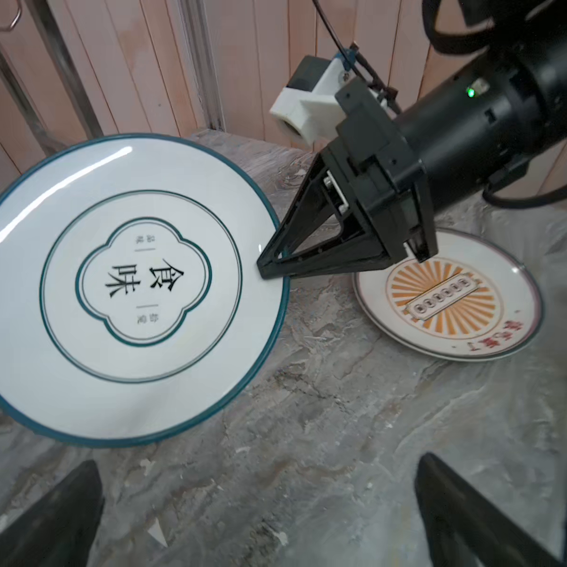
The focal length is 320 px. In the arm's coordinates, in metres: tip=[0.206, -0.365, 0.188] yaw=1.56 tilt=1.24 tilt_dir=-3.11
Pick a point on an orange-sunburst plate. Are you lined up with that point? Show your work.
Orange-sunburst plate: at (447, 294)
Going straight down, the gripper lands at: (285, 560)
Offset right in the image ~ 0.190 m
Offset up in the image ~ 0.207 m
Image right, in the arm's axes = (cos(yaw), sin(yaw)) = (cos(1.56), sin(1.56)) = (0.011, 1.000)
Image up, in the arm's axes = (-sin(yaw), cos(yaw)) = (-1.000, 0.011)
Move = offset right * image right + offset up * image up = 0.190 * (0.011, 1.000) + 0.207 * (-1.000, 0.011) = (-0.205, 0.192) m
Target = tip + move = (0.206, -0.365) + (-0.205, 0.192) = (0.001, -0.173) m
Length of the move = sqrt((-0.205)**2 + 0.192**2) = 0.281 m
Lined up (within 0.02 m)? 0.281 >= 0.02, so no
